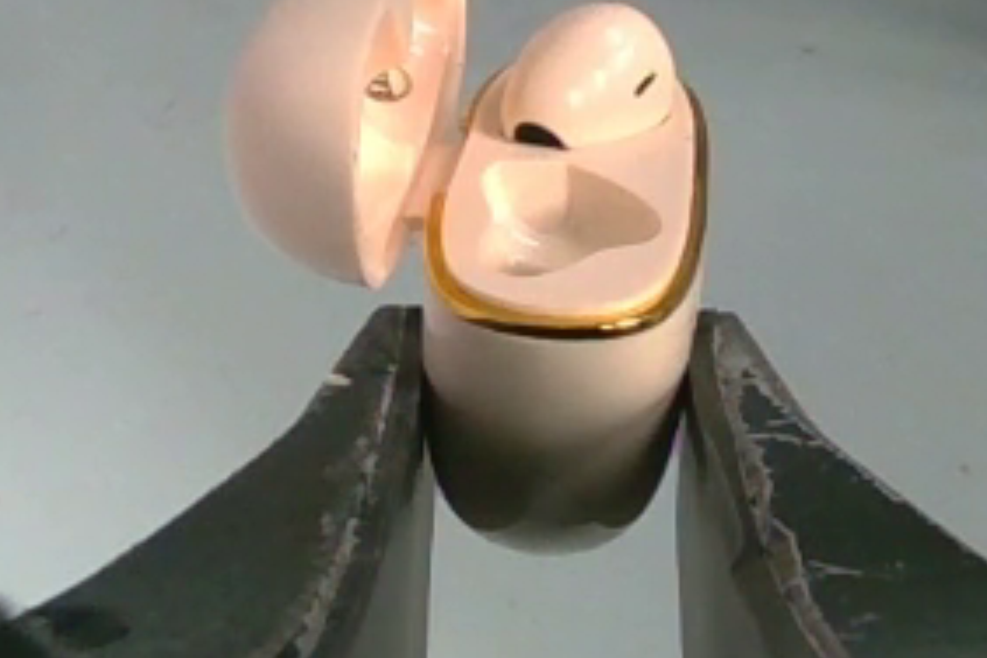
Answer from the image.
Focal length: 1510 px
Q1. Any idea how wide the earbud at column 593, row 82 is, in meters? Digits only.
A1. 0.016

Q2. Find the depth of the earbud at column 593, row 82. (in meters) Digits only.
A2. 0.140

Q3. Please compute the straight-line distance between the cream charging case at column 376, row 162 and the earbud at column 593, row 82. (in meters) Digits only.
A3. 0.028

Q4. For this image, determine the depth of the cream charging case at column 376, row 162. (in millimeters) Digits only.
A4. 119

